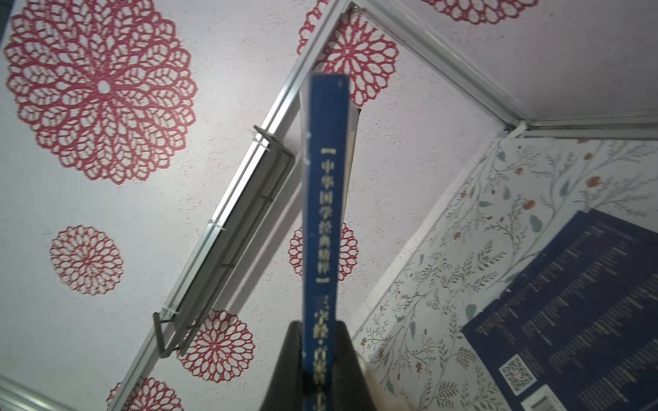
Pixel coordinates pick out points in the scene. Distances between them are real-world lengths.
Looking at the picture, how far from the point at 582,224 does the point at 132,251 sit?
31.17 inches

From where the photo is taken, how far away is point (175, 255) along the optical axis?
0.590 meters

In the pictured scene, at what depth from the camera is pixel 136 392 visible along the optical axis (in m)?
0.682

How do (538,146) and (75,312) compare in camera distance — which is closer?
(538,146)

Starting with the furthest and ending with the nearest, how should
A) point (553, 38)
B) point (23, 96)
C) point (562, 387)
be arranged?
point (23, 96) → point (553, 38) → point (562, 387)

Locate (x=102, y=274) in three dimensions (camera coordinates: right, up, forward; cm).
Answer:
(-54.7, -15.4, 58.9)

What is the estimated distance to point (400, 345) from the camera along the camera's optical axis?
0.482 m

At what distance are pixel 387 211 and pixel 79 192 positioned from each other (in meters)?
0.703

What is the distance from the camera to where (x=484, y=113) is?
1.830ft

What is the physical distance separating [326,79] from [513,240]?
0.436m

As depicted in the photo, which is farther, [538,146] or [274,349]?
[274,349]

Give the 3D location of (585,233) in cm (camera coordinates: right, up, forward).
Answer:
(25.3, -2.5, 26.1)

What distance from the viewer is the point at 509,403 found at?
248mm

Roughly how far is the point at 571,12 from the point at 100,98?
2.581ft

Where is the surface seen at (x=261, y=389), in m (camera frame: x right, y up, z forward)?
(-0.190, -0.476, 0.712)

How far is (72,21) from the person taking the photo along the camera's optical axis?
454 millimetres

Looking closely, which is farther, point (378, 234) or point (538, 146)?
point (378, 234)

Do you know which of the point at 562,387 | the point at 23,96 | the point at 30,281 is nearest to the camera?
the point at 562,387

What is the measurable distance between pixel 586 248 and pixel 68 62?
0.860 m

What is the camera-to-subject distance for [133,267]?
0.590m

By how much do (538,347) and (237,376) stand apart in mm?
708

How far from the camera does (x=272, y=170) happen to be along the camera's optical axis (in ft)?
1.418

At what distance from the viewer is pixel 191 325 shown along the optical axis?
0.514m
